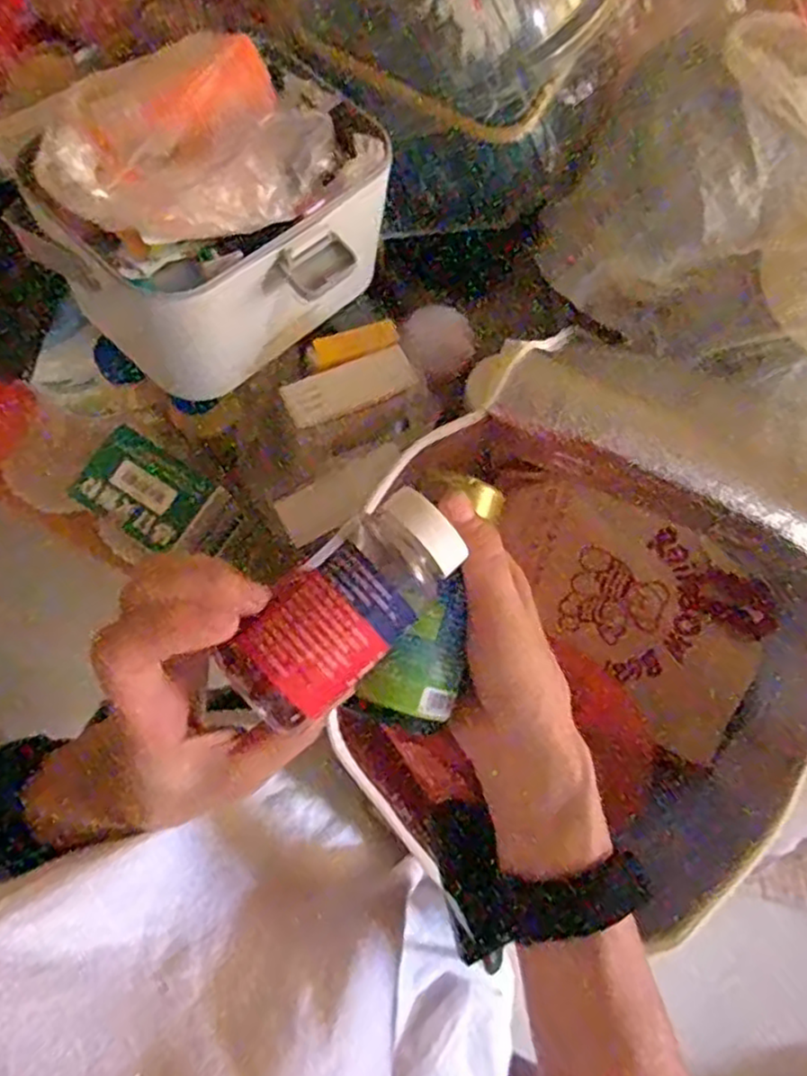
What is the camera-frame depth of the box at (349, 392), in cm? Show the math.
Edge pixels: (287, 411), (412, 366)
Real size across the view: about 10.3 cm
Size in the image = sqrt((412 - 287)^2 + (411 - 366)^2) = 133 px
Focal length: about 700 px
Distance = focal length * real size / size in the image = 700 * 10.3 / 133 = 54.2 cm
